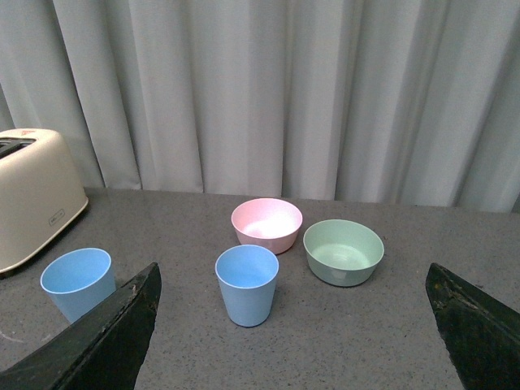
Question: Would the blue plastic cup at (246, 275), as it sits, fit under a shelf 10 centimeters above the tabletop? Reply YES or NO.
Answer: YES

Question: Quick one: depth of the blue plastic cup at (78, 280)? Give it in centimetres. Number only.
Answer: 41.2

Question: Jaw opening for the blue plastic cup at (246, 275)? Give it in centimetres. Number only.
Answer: 6.3

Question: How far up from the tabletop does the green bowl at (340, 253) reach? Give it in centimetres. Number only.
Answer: 4.7

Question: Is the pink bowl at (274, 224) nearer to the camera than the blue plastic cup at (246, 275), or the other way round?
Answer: blue plastic cup

